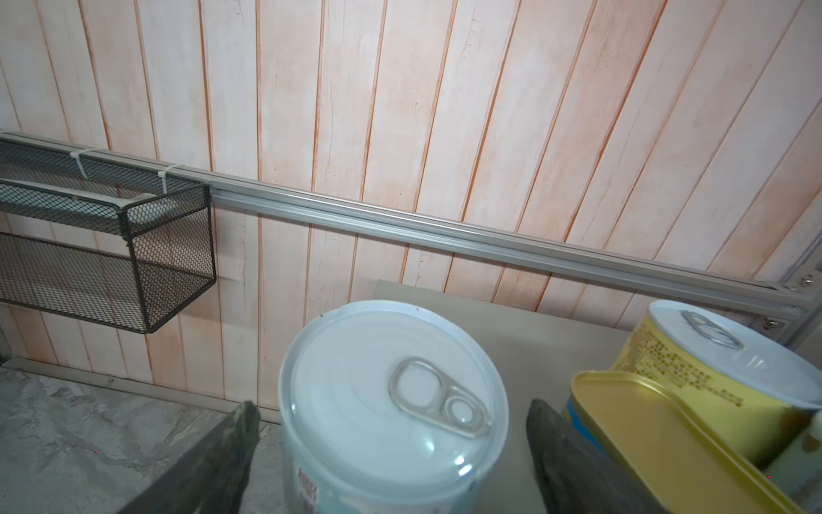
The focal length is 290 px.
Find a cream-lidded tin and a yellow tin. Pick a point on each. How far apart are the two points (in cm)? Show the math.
Cream-lidded tin: at (395, 402), depth ≈ 8.7 cm
Yellow tin: at (646, 427), depth ≈ 11.4 cm
Difference in the image plane ≈ 10.3 cm
Depth difference = 11.4 - 8.7 = 2.7 cm
Total distance = sqrt(difference in the image plane^2 + depth difference^2) = sqrt(10.3^2 + 2.7^2) = 10.6 cm
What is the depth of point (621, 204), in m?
0.362
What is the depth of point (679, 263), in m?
0.380
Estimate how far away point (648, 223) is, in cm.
36.6
